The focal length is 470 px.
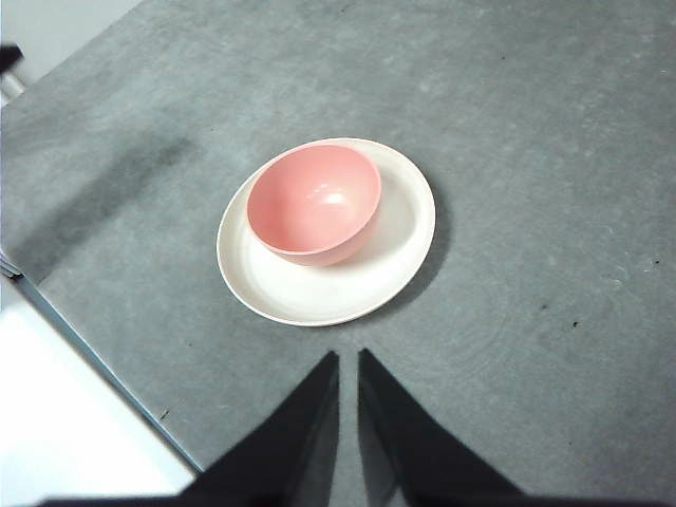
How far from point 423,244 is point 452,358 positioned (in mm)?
101

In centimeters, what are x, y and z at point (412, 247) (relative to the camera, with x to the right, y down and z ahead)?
(5.8, -0.4, 41.6)

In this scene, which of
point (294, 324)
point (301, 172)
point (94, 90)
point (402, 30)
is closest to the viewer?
point (294, 324)

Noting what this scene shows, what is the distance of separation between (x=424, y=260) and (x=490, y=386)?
11.8 centimetres

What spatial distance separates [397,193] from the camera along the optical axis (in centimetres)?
44.3

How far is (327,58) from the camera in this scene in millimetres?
591

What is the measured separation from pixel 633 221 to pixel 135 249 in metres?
0.465

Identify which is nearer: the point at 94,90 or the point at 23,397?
the point at 23,397

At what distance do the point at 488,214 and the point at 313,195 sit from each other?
16.2 cm

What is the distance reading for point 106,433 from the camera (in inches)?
15.58

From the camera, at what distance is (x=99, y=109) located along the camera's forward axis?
2.088 feet

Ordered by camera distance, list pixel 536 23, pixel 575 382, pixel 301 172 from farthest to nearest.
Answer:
1. pixel 536 23
2. pixel 301 172
3. pixel 575 382

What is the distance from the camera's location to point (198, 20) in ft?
2.305

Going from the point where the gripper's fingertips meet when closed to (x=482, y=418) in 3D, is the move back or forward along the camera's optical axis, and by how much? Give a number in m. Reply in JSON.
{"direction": "forward", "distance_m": 0.216}

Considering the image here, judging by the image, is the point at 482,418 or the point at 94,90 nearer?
the point at 482,418

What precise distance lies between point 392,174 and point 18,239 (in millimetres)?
427

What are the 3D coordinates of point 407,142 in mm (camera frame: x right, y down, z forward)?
(63, -114, 492)

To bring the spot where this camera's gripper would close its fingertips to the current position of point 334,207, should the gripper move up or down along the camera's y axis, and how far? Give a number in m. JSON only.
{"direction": "up", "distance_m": 0.072}

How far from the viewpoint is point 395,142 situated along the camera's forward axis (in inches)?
19.51

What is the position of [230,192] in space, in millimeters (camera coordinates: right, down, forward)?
(-124, -63, 509)

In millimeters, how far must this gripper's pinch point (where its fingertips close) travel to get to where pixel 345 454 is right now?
252

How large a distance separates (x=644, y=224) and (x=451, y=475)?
1.300 ft

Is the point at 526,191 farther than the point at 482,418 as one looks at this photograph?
Yes

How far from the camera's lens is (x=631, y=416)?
0.321m

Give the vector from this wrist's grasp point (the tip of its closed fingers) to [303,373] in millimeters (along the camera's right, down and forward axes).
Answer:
(-36, 69, 262)

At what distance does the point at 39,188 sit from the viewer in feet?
1.894

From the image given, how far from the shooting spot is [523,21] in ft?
1.800
